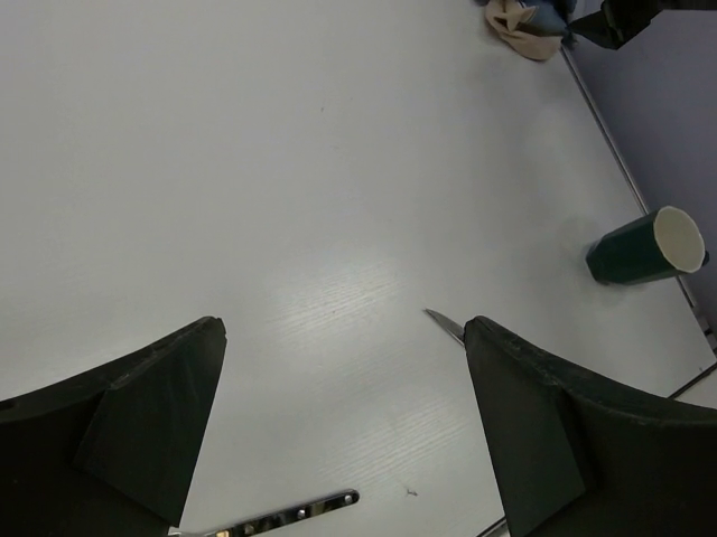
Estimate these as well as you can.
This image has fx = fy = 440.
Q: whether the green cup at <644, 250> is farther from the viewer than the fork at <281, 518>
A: yes
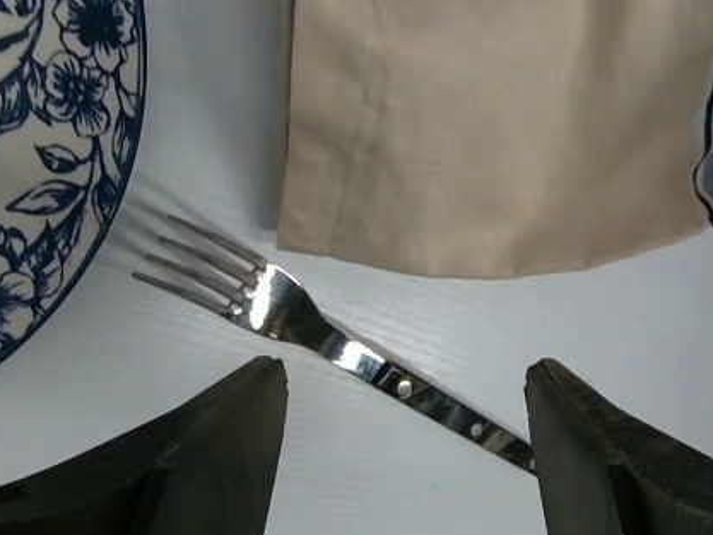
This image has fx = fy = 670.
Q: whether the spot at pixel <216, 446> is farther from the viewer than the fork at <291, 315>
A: no
